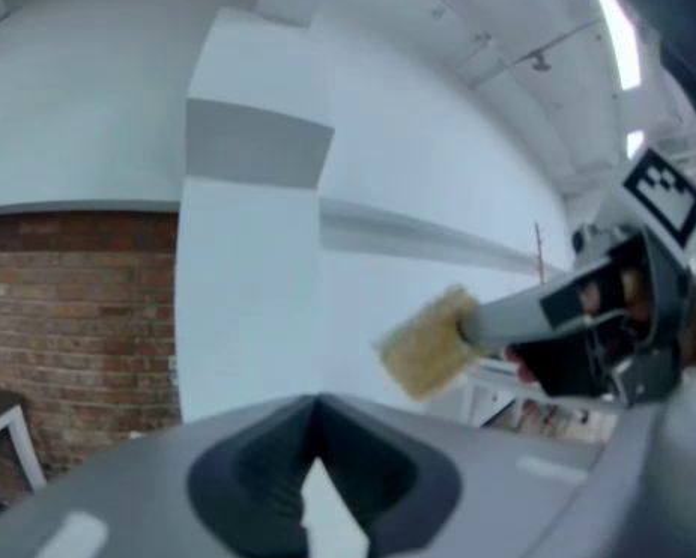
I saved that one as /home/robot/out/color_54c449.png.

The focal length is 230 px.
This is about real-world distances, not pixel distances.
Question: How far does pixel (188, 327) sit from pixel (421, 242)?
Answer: They're about 106.8 cm apart.

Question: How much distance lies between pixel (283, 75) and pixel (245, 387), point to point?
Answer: Approximately 85.3 cm.

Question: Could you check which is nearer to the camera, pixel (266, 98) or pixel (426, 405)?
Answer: Pixel (266, 98) is closest.

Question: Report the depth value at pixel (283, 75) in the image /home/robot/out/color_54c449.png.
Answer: That's 48.3 cm.

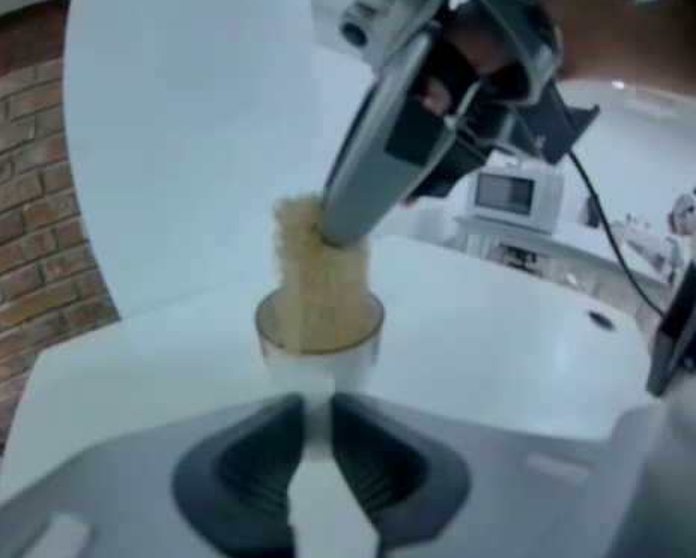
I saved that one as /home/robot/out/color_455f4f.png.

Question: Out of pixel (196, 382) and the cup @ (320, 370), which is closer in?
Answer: The cup @ (320, 370) is closest.

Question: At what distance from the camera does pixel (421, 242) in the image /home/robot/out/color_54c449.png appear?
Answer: I'd say 114.6 cm.

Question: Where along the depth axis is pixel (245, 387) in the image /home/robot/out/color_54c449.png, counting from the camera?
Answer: Maybe 51.4 cm.

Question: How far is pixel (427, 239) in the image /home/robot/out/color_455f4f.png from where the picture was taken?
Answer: Maybe 114.7 cm.

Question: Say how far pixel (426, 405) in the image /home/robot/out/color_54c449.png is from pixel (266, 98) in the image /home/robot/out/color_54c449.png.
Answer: Just about 142.5 cm.

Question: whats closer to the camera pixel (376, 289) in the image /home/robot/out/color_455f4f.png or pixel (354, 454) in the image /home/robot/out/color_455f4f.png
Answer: pixel (354, 454) in the image /home/robot/out/color_455f4f.png

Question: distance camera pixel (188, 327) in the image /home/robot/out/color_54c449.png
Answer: About 45.7 cm from the camera.

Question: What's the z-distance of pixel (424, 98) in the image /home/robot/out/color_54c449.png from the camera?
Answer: Close to 114.2 cm.

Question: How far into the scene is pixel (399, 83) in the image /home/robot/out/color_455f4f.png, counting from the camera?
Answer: 6.4 cm, roughly.

